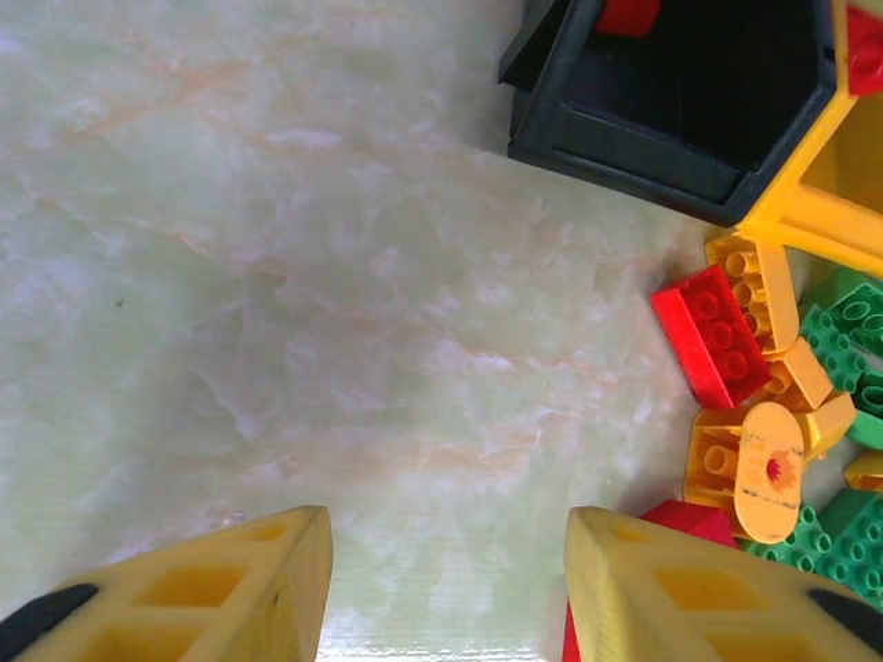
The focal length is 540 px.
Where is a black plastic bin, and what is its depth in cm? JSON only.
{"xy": [685, 117], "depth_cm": 29.3}
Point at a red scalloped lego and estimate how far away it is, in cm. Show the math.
Location: (700, 316)
Opposite edges: (683, 281), (741, 401)
Apparent size = sqrt((741 - 683)^2 + (401 - 281)^2) = 133 px
Physical size ≈ 6.4 cm
Depth = focal length * physical size / apparent size = 540 * 6.4 / 133 = 26.0 cm
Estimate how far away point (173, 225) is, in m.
0.204
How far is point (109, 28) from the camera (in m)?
0.207
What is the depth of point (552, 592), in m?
0.233
